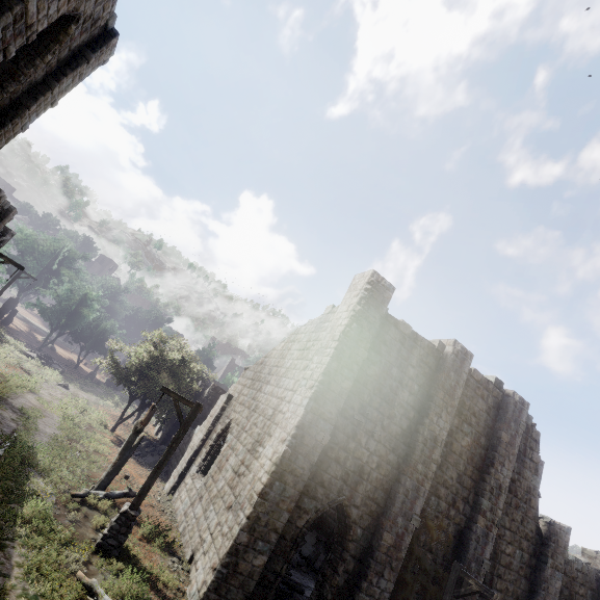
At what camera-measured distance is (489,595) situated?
381 inches

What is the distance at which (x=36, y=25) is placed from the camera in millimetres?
7429

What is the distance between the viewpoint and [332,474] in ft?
38.7

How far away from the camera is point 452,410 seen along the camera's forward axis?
13914 millimetres

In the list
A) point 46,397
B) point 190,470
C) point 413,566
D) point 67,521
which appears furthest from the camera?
point 46,397

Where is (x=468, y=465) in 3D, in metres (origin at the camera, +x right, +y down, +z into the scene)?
(7.30, 7.17, 14.39)

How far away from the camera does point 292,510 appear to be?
36.2ft

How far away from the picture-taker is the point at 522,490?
15.6m

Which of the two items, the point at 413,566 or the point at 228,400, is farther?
the point at 228,400

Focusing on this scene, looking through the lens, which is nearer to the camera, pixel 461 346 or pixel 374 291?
pixel 374 291

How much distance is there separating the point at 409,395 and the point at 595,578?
48.5 ft

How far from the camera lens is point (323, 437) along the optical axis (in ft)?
37.4

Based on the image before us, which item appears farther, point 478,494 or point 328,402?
point 478,494

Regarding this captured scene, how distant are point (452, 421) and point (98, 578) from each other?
43.6ft

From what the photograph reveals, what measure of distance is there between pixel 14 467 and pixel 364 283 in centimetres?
1413

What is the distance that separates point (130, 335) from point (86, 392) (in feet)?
114

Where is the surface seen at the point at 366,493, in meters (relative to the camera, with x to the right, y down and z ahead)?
(2.46, 7.14, 12.23)

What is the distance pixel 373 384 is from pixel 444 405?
11.0ft

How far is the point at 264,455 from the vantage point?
453 inches

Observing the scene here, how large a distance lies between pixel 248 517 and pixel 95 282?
55.5 m

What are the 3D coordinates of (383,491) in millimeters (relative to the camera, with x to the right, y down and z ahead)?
(3145, 7223, 12511)

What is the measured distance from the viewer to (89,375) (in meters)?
38.0

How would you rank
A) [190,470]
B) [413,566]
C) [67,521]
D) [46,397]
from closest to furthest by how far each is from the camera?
[67,521] < [413,566] < [190,470] < [46,397]
